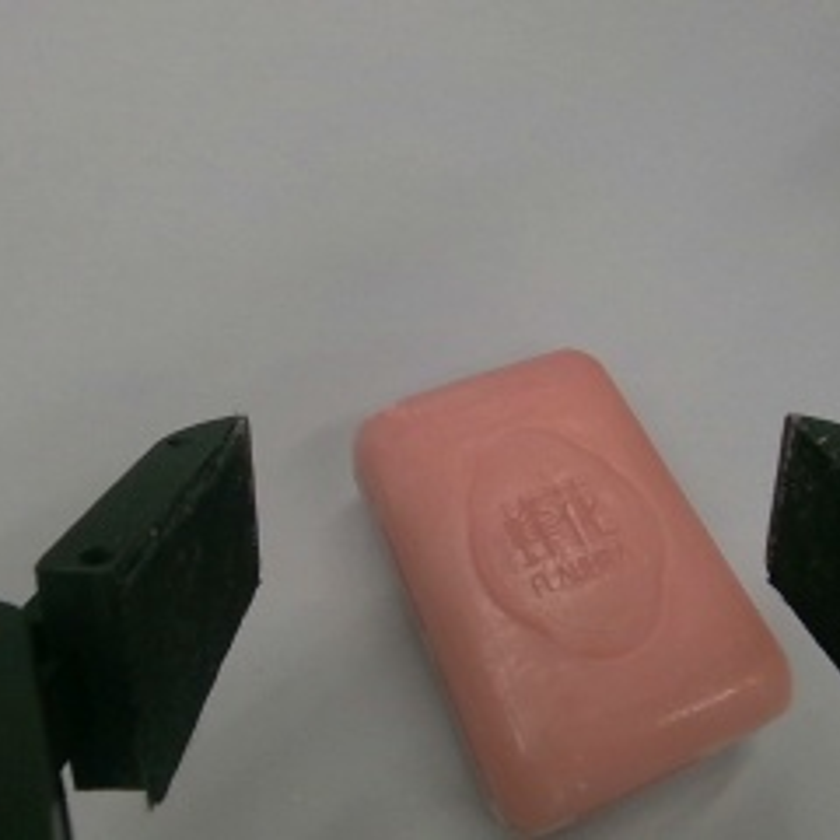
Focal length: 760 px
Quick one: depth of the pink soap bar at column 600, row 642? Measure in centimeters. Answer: 12.0
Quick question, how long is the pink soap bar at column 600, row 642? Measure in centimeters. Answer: 7.5
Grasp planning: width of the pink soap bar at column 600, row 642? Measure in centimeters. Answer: 5.1
